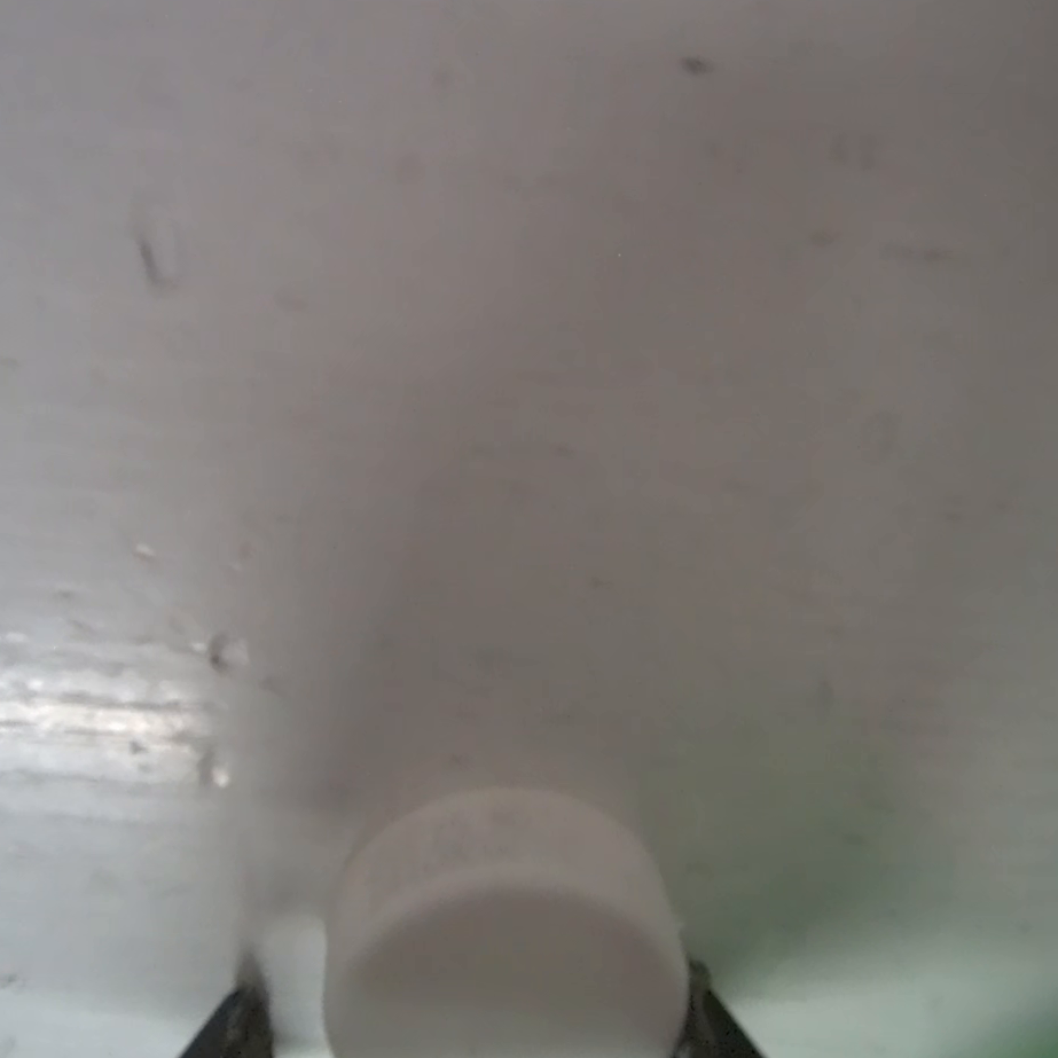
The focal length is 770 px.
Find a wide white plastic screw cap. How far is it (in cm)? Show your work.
Location: (502, 933)
Endpoints: (325, 997), (675, 921)
Size in pixels = √((675 − 325)² + (997 − 921)²) = 358 px
Physical size ≈ 3.7 cm
Distance = focal length × physical size ÷ size in pixels = 770 × 3.7 ÷ 358 = 8.0 cm
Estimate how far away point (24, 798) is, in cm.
8.1
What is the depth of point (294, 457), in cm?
6.9
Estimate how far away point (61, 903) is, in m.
0.086
